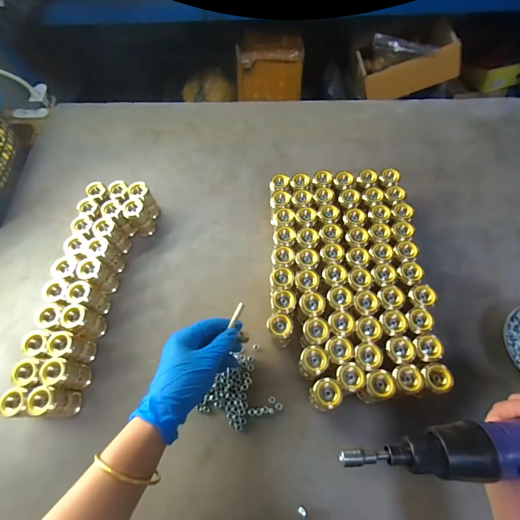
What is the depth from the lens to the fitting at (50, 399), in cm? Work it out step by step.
Opposite edges: (26, 401), (82, 401)
True size across the line of sight ~ 6.9 cm
Size in the image = 82 - 26 = 56 px
Focal length ~ 310 px
Depth = focal length * true size / size in the image = 310 * 6.9 / 56 = 38.2 cm
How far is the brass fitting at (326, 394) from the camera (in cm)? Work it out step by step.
Opposite edges: (309, 394), (343, 394)
True size across the line of sight ~ 4.0 cm
Size in the image = 343 - 309 = 34 px
Depth = focal length * true size / size in the image = 310 * 4.0 / 34 = 36.5 cm
